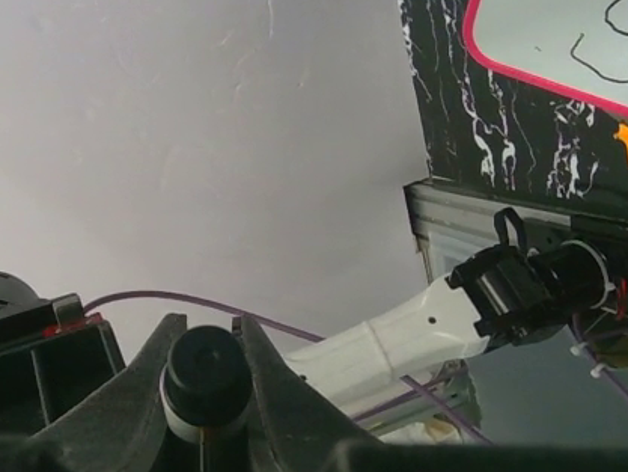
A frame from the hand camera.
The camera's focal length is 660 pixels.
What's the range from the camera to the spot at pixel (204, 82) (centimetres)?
Approx. 78.9 centimetres

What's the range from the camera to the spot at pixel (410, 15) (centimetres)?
Approx. 79.7 centimetres

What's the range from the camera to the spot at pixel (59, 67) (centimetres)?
Approx. 72.1 centimetres

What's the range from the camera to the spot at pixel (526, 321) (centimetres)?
Approx. 57.0 centimetres

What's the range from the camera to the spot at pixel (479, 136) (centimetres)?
Approx. 74.8 centimetres

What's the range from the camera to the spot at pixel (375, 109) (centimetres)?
Approx. 88.2 centimetres

